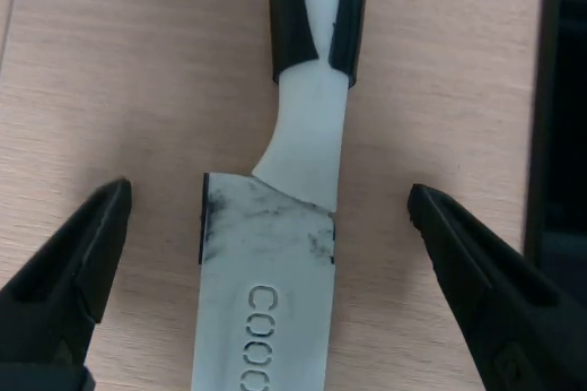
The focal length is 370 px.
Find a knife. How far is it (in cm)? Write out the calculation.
Location: (268, 209)
Endpoints: (203, 190), (336, 204)
Size in pixels = sqrt((336 - 203)^2 + (204 - 190)^2) = 134 px
Physical size ≈ 4.4 cm
Depth = focal length * physical size / size in pixels = 370 * 4.4 / 134 = 12.1 cm
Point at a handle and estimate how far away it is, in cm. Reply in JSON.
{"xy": [316, 26], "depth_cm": 12.3}
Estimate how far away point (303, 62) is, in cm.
12.4
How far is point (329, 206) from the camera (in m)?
0.123
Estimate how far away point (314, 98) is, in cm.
12.4
